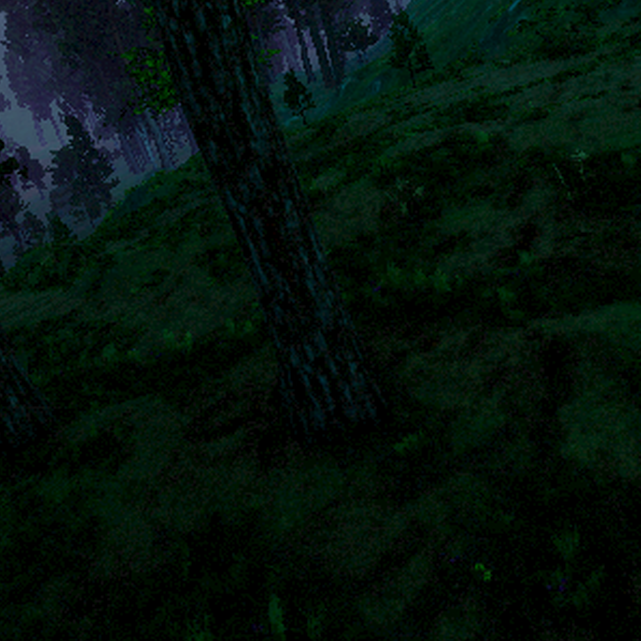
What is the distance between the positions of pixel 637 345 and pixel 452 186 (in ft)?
22.6

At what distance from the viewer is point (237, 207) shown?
5171 millimetres

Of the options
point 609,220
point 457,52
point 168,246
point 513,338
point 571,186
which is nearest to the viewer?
point 513,338

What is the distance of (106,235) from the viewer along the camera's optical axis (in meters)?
27.4

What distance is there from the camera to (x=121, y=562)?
5662 mm

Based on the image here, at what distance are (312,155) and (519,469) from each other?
21154 millimetres

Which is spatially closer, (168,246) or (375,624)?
(375,624)

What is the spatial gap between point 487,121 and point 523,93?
3.38m

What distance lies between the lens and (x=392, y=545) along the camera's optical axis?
5.10 m

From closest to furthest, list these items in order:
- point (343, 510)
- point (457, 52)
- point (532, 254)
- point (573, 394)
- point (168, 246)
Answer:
point (343, 510) → point (573, 394) → point (532, 254) → point (168, 246) → point (457, 52)

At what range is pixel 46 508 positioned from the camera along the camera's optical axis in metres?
6.37

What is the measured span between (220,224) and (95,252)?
1033 centimetres

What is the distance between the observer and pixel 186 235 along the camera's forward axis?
15.2 m

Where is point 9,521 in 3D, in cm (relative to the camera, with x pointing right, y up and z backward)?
(-295, -191, -620)

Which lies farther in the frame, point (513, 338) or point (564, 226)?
point (564, 226)

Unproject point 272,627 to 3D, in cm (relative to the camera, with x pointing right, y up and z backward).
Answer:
(-35, -191, -449)

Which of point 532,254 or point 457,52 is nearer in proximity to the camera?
point 532,254

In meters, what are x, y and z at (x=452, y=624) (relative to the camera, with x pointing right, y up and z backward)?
(0.72, -1.79, -4.50)

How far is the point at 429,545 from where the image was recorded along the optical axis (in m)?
5.02

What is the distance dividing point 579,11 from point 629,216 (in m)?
24.6

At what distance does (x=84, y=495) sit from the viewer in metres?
6.37

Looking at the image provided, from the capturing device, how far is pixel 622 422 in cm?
547

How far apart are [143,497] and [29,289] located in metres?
15.3
